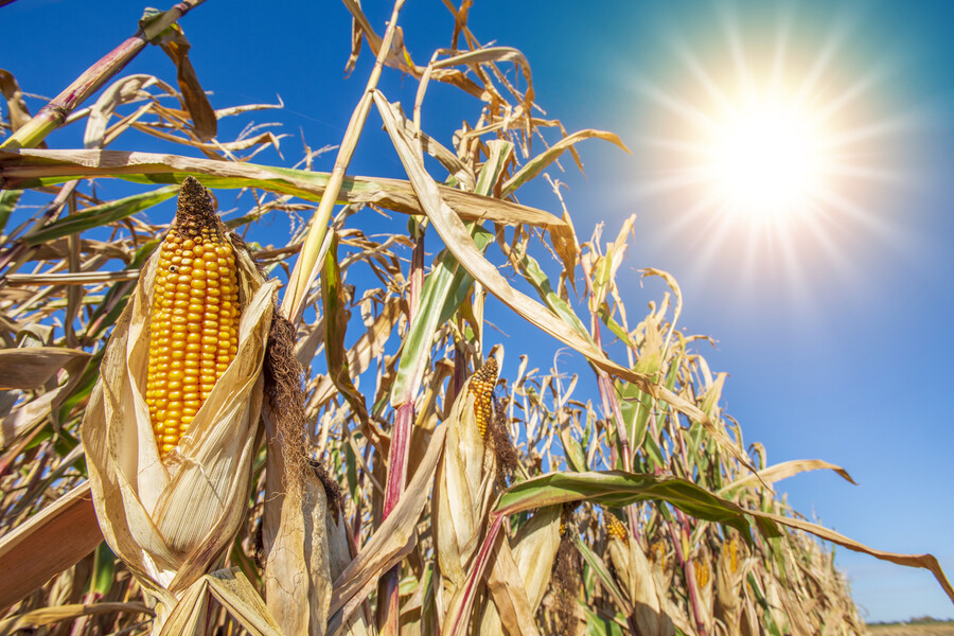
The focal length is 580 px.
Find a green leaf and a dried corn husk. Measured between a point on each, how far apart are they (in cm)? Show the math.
Green leaf: pixel (625, 496), depth ≈ 49.9 cm
Dried corn husk: pixel (202, 464), depth ≈ 32.1 cm
Gap across the image ≈ 29.1 cm
Depth gap = 49.9 - 32.1 = 17.8 cm
Distance = sqrt(gap across the image^2 + depth gap^2) = sqrt(29.1^2 + 17.8^2) = 34.1 cm
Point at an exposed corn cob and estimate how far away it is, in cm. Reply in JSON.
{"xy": [191, 317], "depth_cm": 35.7}
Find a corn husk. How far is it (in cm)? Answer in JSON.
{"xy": [460, 498], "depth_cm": 45.1}
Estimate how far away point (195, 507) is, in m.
0.317
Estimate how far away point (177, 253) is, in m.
0.361
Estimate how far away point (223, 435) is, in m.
0.330
